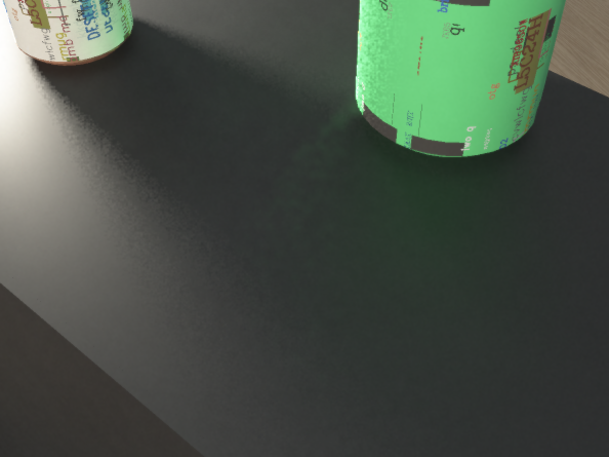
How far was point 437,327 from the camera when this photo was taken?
27.3 cm

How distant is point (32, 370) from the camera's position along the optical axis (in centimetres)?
33.7

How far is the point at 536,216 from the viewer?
1.008 ft

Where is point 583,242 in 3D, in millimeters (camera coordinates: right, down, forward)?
(101, 5, 298)

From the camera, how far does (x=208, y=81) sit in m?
0.36

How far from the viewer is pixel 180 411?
0.831 feet

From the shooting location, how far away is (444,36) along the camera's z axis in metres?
0.28

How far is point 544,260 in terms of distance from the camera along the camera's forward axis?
0.29 metres

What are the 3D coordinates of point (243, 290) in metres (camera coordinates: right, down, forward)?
(-0.021, 0.021, 0.285)

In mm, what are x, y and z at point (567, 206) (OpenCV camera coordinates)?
(99, -8, 310)

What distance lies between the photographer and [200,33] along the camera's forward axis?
0.39 metres

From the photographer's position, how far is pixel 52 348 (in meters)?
0.29
